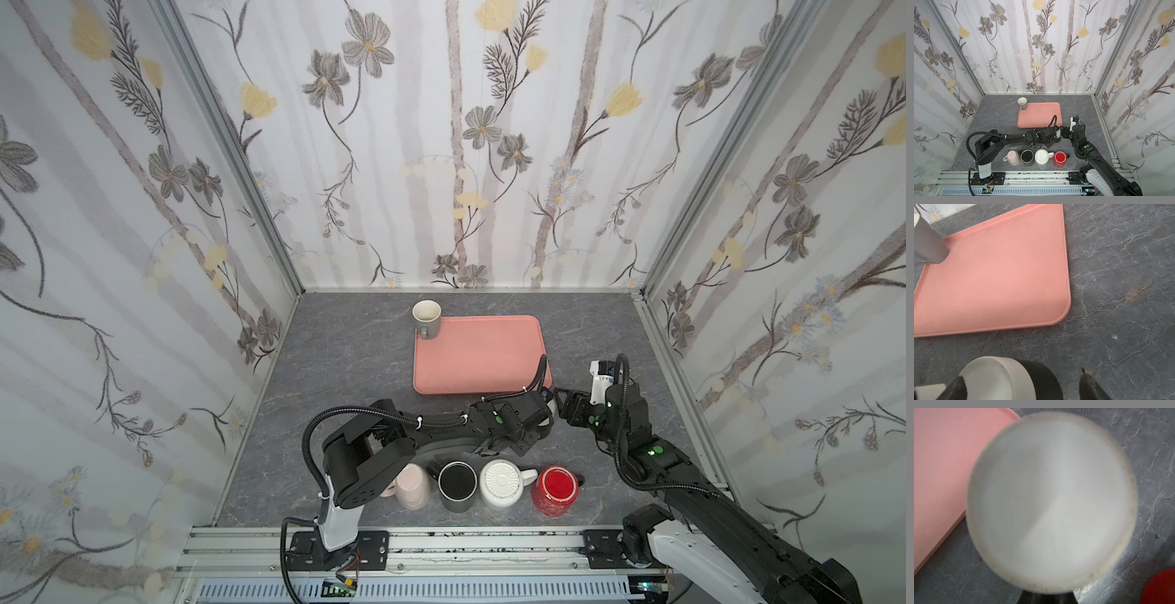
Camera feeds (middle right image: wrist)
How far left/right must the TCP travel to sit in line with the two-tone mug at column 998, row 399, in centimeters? It comes to 1.7 cm to the left.
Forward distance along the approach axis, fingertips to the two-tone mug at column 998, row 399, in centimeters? Still 2.0 cm.
